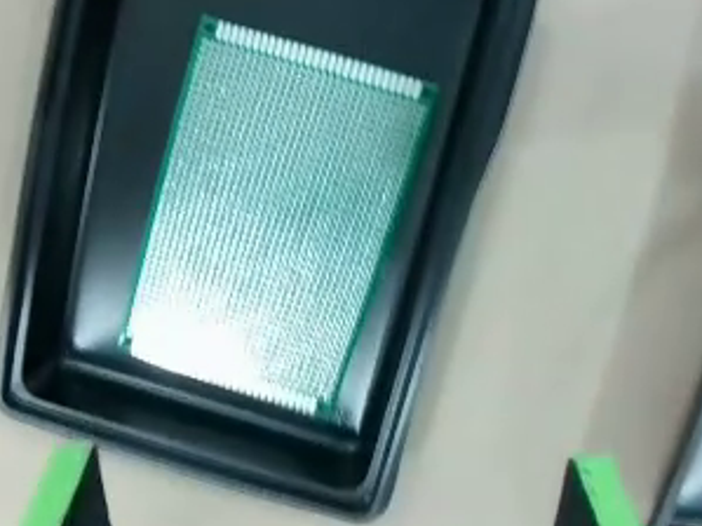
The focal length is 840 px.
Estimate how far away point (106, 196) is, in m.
0.282
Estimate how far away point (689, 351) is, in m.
0.267
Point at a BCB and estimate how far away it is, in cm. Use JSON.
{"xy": [275, 221], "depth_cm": 27.7}
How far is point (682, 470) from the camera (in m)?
0.244
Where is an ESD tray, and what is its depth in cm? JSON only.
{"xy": [50, 153], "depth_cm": 25.4}
